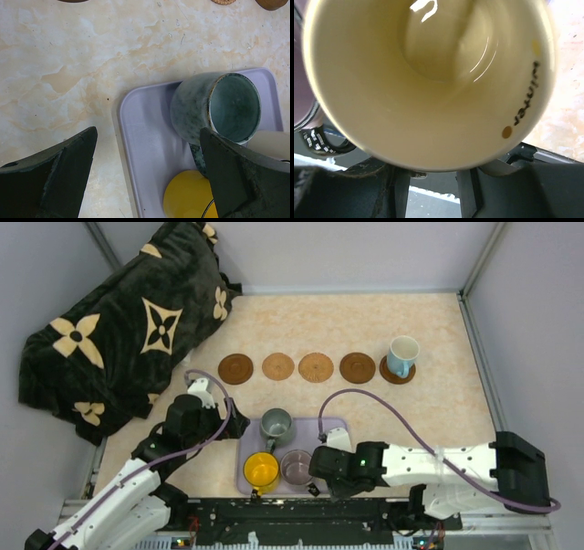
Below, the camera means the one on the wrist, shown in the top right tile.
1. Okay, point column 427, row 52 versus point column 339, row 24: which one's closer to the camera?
Point column 339, row 24.
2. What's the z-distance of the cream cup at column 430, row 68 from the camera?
0.134m.
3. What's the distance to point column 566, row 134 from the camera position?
0.180m.
